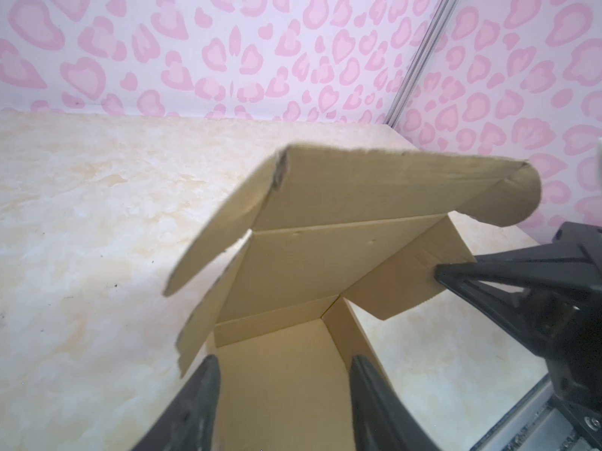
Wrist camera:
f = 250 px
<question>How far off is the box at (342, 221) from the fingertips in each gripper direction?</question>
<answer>Right by 0.029 m, up by 0.031 m, forward by 0.054 m</answer>
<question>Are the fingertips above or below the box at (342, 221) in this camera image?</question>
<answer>Below</answer>
